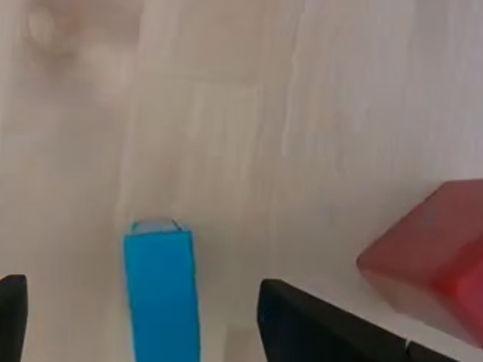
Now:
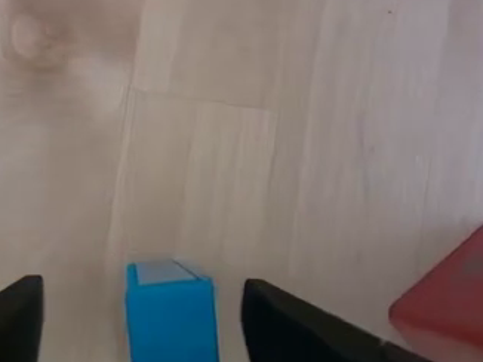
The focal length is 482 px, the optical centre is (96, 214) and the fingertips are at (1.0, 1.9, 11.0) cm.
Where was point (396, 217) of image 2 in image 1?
[365, 179]
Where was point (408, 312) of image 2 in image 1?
[373, 261]
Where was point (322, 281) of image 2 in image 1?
[299, 234]
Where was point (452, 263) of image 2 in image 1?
[413, 218]
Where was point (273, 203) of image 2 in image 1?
[258, 168]
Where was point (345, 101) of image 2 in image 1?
[323, 78]
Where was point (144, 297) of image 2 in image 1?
[135, 245]
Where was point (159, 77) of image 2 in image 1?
[159, 60]
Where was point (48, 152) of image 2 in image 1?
[63, 128]
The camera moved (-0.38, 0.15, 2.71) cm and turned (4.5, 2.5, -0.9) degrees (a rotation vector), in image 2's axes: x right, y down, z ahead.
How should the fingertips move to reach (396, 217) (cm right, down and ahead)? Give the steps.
Match in image 1: (365, 179)
Lens distortion: small
Corrected for the turn = (365, 179) rotated by (-4.5, -2.5, 0.9) degrees = (338, 221)
Shift in x = 338 - 396 = -58 px
Pixels from centre = 338 - 96 = 242 px
Depth = (focal length * move right - pixels from centre * move ahead) / shift = (482 * (-0.38) - 242 * 2.71) / (-58) = (-183.16 - 655.82) / (-58) = -838.98 / (-58) = 14.5 cm
Right of the camera = (x - centre x) * depth / focal length = (396 - 96) * 14.5 / 482 = 9.0 cm
Down from the camera = (y - centre y) * depth / focal length = (217 - 214) * 14.5 / 482 = 0.1 cm
From the fingertips = (right, down, depth) - fingertips = (9.0, 0.1, 14.5) - (1.0, 1.9, 11.0) = (8.0, -1.8, 3.5) cm
Is that point where the fingertips would close? no
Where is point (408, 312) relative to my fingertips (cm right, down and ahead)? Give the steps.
Match in image 1: (373, 261)
Lens distortion: small
Corrected for the turn = (373, 261) rotated by (-4.5, -2.5, 0.9) degrees = (347, 302)
Shift in x = 347 - 408 = -61 px
Pixels from centre = 347 - 96 = 251 px
Depth = (focal length * move right - pixels from centre * move ahead) / shift = (482 * (-0.38) - 251 * 2.71) / (-61) = (-183.16 - 680.21) / (-61) = -863.37 / (-61) = 14.2 cm
Right of the camera = (x - centre x) * depth / focal length = (408 - 96) * 14.2 / 482 = 9.2 cm
Down from the camera = (y - centre y) * depth / focal length = (312 - 214) * 14.2 / 482 = 2.9 cm
From the fingertips = (right, down, depth) - fingertips = (9.2, 2.9, 14.2) - (1.0, 1.9, 11.0) = (8.2, 1.0, 3.2) cm
Is that point where the fingertips would close? no
